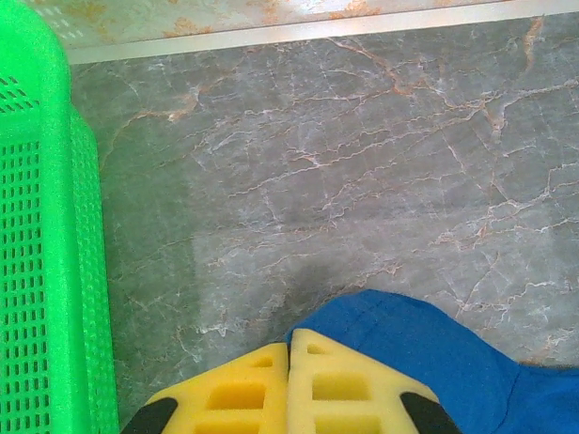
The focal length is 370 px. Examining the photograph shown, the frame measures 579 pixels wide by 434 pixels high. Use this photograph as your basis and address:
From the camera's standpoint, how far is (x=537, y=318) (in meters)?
0.249

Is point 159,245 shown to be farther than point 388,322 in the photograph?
Yes

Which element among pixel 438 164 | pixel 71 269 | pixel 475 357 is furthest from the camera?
pixel 438 164

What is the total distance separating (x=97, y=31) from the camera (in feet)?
0.963

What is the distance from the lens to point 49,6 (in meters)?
0.271

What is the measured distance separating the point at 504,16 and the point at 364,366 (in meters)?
0.323

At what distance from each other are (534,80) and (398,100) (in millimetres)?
103

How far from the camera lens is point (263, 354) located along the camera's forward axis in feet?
0.257

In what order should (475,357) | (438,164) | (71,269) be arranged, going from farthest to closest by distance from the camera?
1. (438,164)
2. (475,357)
3. (71,269)

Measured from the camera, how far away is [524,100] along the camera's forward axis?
0.274 m

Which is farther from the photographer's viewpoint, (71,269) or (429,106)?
(429,106)

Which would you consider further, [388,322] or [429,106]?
[429,106]

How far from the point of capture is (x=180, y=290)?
0.263m

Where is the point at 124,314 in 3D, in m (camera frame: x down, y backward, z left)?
(0.070, -0.262, 0.118)

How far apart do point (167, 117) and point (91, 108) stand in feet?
0.208

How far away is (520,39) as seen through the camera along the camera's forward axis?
28.2 cm

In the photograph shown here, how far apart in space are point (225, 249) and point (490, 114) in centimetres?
21.9

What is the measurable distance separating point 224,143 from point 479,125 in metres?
0.191

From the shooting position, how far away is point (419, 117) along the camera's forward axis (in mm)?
276

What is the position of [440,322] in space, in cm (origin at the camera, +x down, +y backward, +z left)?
(7.0, -24.5, -10.0)

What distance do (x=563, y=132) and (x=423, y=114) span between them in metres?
0.101

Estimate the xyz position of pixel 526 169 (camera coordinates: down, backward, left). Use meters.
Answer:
(-0.034, -0.265, -0.171)

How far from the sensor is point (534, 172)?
26.5 cm
